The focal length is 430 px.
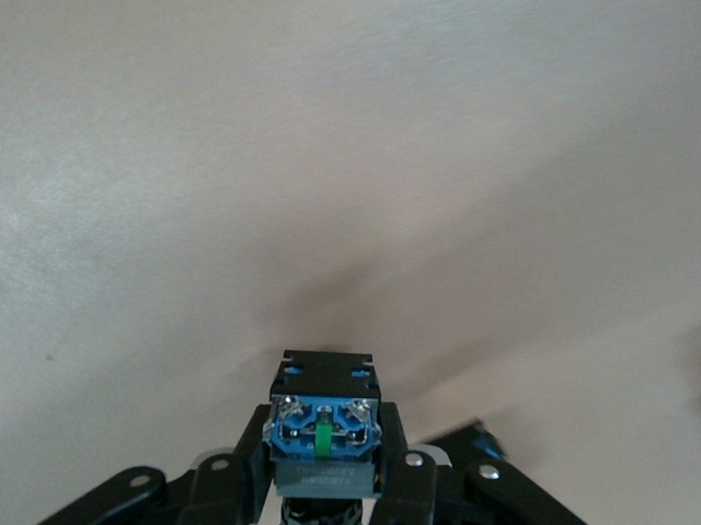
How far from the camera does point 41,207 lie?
150 mm

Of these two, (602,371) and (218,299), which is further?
(602,371)

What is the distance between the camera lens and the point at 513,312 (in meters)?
0.179

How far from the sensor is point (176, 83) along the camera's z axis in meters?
0.141

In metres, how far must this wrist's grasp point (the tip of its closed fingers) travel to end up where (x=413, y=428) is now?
0.048

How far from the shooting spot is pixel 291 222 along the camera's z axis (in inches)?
6.26

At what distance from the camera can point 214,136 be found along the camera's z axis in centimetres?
14.7

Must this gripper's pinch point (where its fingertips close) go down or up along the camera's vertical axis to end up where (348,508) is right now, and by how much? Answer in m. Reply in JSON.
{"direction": "down", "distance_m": 0.019}

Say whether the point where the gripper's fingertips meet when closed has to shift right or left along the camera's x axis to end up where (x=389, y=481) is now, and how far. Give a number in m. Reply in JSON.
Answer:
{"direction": "right", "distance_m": 0.019}

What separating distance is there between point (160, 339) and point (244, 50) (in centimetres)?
11.3

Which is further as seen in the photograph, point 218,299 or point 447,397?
point 447,397

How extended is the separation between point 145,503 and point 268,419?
0.041 metres

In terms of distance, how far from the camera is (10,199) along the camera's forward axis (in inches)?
5.83

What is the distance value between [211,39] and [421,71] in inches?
2.79

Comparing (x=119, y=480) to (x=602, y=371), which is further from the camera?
(x=602, y=371)

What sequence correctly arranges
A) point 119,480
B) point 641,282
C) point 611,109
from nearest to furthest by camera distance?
1. point 119,480
2. point 611,109
3. point 641,282

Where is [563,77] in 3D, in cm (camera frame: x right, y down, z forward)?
(7.5, -6.8, 15.1)

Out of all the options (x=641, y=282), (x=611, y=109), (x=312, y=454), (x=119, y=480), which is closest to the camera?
(x=119, y=480)

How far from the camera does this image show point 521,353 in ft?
0.607

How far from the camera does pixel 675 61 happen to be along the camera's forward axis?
0.501 ft

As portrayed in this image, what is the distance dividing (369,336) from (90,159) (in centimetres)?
12.2

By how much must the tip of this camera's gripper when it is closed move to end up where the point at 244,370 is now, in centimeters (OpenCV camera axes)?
(-3.5, -1.9, 1.2)

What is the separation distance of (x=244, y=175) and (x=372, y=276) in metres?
0.061

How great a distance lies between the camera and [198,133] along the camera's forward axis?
14.7cm

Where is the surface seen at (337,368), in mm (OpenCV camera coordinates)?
(-5, 35, 145)

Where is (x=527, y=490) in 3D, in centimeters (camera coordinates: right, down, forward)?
(4.2, 5.4, 10.1)

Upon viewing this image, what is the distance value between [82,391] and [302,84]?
0.150 metres
